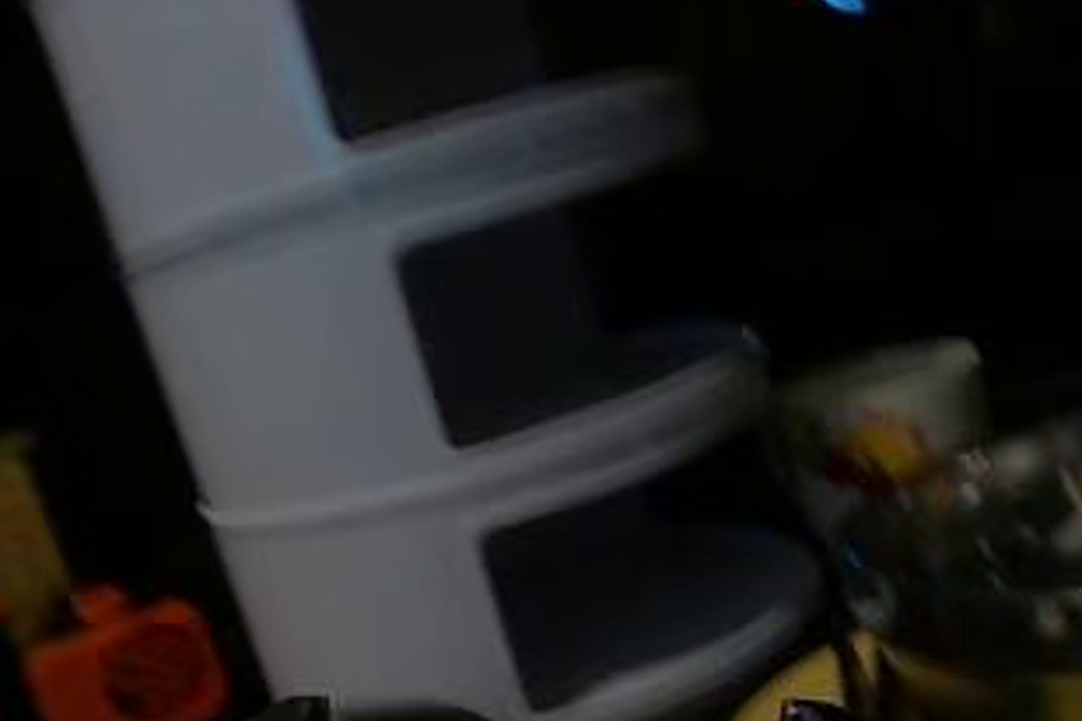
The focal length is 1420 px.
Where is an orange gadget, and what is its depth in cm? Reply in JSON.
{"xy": [50, 691], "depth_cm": 64.1}
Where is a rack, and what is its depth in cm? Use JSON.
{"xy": [362, 250], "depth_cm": 46.1}
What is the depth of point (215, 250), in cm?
48.6
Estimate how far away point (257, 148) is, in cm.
46.2
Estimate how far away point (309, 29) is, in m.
0.447
